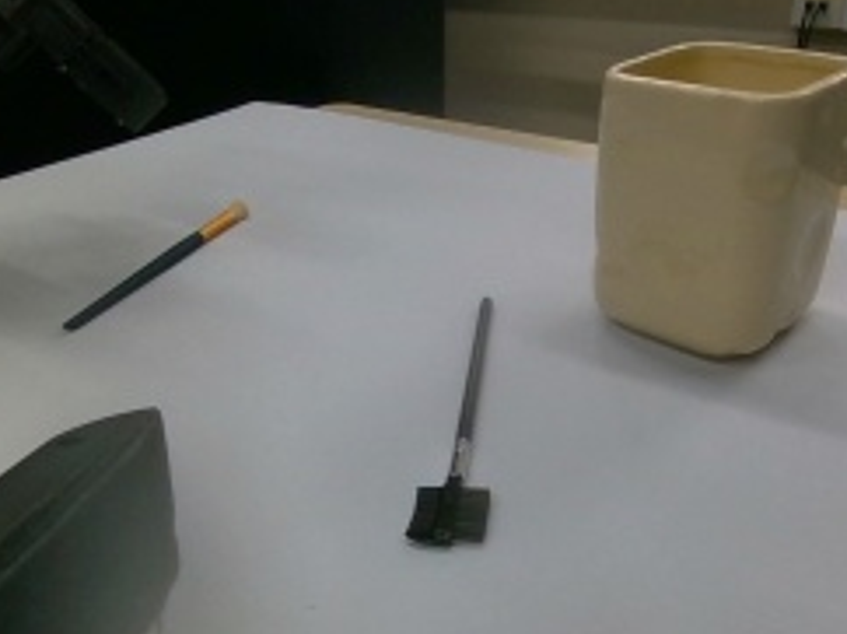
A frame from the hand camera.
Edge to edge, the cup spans 10 centimeters.
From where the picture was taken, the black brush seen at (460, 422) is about 29 centimeters away.
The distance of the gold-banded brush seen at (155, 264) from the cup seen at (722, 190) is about 31 centimeters.
